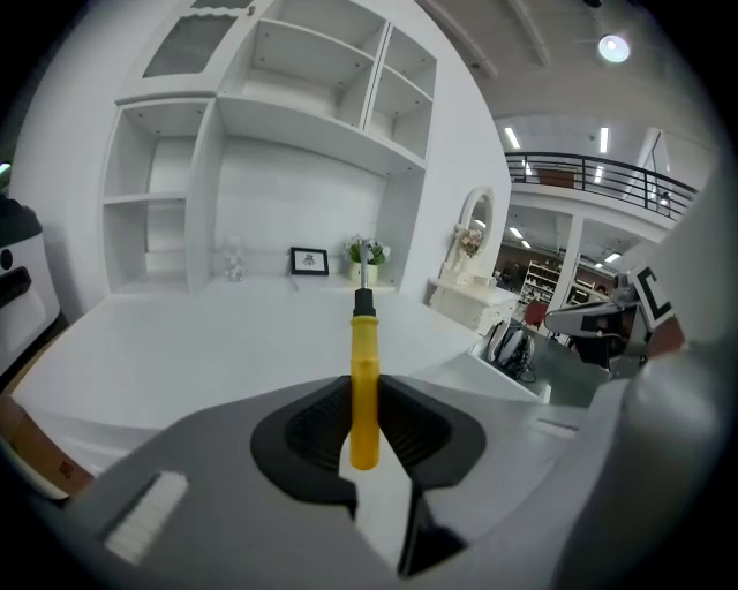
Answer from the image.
> Distance from point column 349, row 225 to the screwdriver at column 366, row 368 (millimetres)?
Approximately 746 mm
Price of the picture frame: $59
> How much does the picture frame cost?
The picture frame costs $59.
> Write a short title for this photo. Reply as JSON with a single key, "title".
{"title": "Gripper at a White Desk with Shelves"}
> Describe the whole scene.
A gripper with black fingers holds a tool upright in front of a white desk with built-in shelves. A small framed picture and a potted plant with flowers sit at the back of the desk. To the right, a large indoor space opens up, with ceiling lights and an upper level behind a dark railing.
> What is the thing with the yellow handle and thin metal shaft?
It is a screwdriver.
